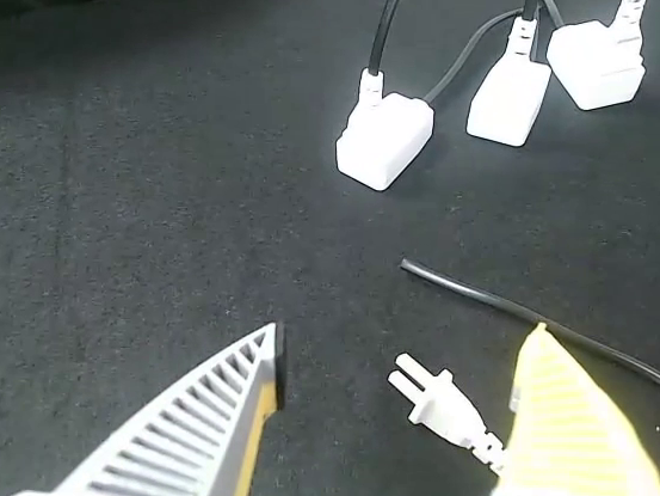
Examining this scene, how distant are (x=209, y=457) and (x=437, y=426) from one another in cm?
12.7

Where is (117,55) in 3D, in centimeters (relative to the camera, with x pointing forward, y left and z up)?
(34.7, 13.7, 12.4)

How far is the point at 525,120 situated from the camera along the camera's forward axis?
0.876 ft

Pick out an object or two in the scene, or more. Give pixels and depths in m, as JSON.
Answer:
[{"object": "loose plug", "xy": [440, 405], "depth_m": 0.189}, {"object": "black table", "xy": [119, 151], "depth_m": 0.296}]

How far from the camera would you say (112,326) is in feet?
0.770

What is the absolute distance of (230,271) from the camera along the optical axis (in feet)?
0.810

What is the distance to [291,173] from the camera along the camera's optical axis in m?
0.278

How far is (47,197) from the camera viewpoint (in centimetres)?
28.0

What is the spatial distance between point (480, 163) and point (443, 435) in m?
0.138

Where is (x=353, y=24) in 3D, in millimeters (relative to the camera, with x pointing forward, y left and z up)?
(346, -15, 141)

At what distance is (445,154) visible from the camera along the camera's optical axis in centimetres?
27.8

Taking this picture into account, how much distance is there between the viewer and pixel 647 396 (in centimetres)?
20.5

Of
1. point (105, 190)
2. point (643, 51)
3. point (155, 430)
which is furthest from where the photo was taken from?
point (643, 51)

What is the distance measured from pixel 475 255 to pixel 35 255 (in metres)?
0.209

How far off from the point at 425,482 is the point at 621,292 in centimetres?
11.4

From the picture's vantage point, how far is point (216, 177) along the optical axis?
0.920 feet

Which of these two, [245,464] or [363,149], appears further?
[363,149]

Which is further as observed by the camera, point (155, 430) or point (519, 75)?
point (519, 75)
